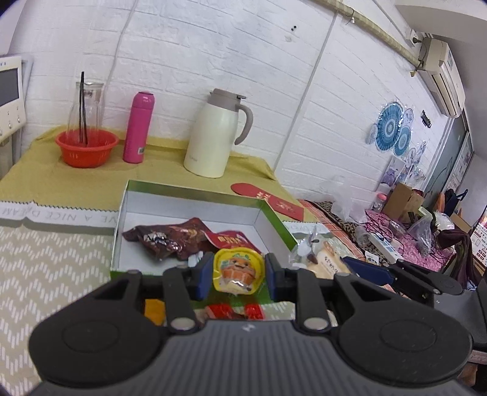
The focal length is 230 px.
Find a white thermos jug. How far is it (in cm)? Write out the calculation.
Position in the image: (215, 136)
Edges: (197, 175), (238, 93)
Size in the image = √((238 − 197)² + (175 − 93)²) = 92 px
Physical size ≈ 26.3 cm
Distance = focal length × physical size / size in the image = 230 × 26.3 / 92 = 65.8 cm
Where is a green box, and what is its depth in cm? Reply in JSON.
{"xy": [275, 217], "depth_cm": 43.1}
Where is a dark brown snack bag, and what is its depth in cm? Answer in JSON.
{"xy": [165, 238], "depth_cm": 32.7}
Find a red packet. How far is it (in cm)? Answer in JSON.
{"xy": [230, 241], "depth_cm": 35.5}
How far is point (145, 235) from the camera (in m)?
0.321
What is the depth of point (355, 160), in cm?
109.3
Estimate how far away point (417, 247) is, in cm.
105.5
